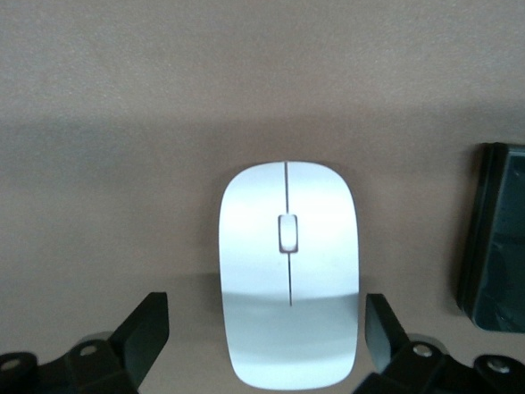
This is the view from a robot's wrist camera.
Prompt: How far should the hand move laterally to line up with the mouse seen at (288, 244)?
Response: 10 millimetres right

Prompt: Depth estimate for the mouse seen at (288, 244), please.
Response: 134 millimetres

